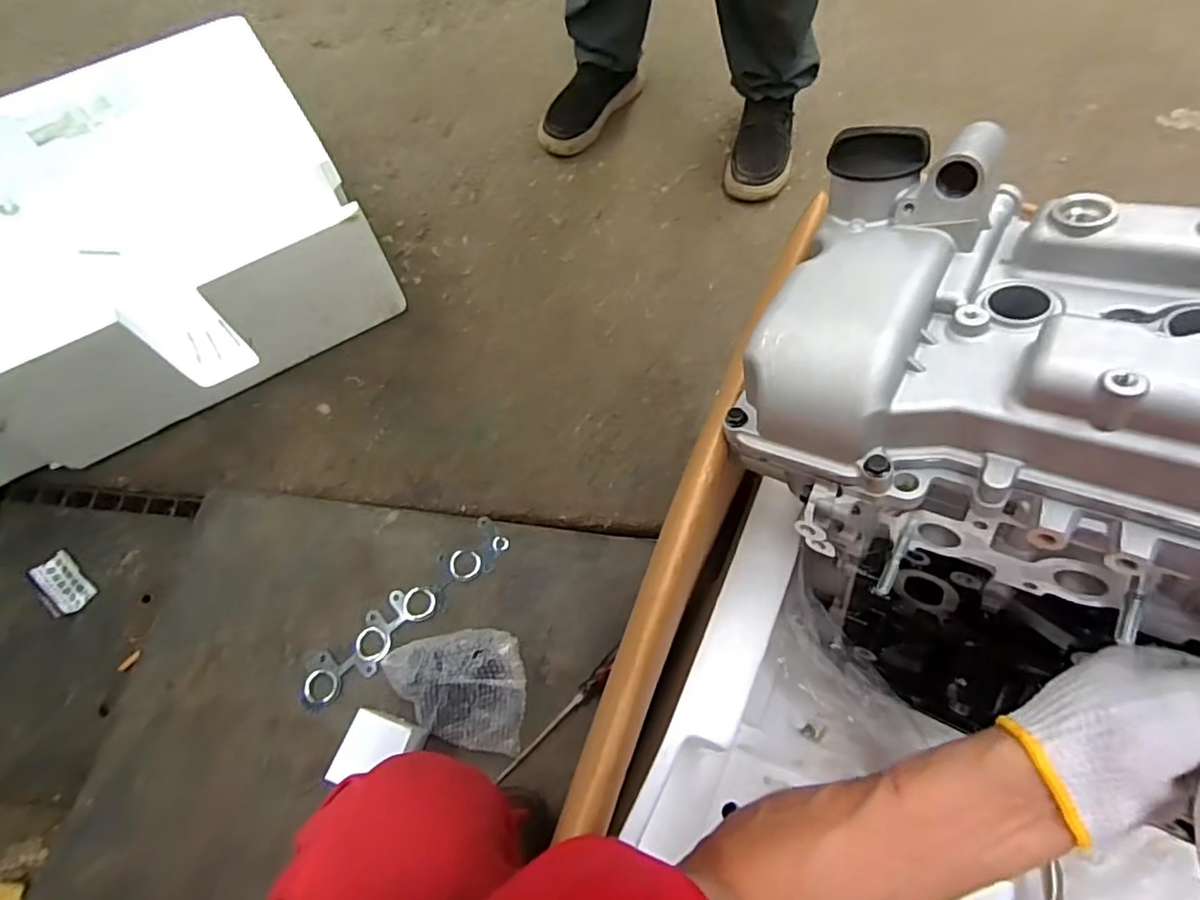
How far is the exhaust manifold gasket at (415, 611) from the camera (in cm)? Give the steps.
Endpoints: (301, 701), (501, 534)
Real span ≈ 34.4 cm
Apparent span = √((501 − 301)² + (701 − 534)²) = 261 px
Focal length ≈ 600 px
Distance from the camera = focal length × real span / apparent span = 600 × 34.4 / 261 = 79.1 cm
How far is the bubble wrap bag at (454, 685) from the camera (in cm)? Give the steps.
Endpoints: (381, 673), (525, 673)
Real span ≈ 17.2 cm
Apparent span = 525 − 381 = 144 px
Distance from the camera = focal length × real span / apparent span = 600 × 17.2 / 144 = 71.7 cm
